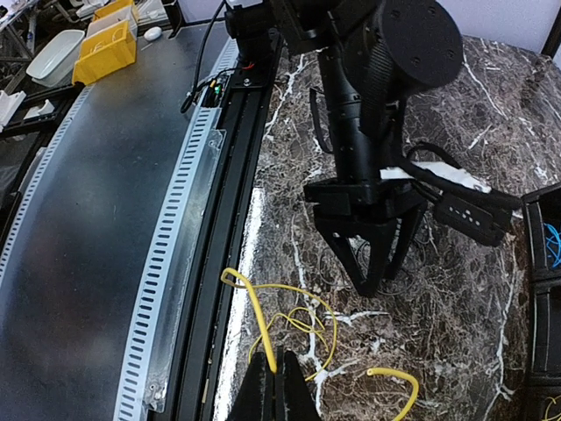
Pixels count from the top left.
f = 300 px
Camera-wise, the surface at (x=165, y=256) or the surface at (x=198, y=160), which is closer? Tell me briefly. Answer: The surface at (x=165, y=256) is nearer the lens.
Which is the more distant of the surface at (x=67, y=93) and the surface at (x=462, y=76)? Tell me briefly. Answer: The surface at (x=67, y=93), it's more distant.
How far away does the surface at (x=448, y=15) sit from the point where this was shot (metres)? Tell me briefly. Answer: Estimated at 0.127 m.
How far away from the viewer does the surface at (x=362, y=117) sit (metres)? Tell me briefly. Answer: It's roughly 0.190 m from the lens.
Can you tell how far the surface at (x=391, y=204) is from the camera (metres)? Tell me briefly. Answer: Roughly 0.197 m.
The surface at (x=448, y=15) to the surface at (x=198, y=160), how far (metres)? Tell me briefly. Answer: roughly 0.379 m
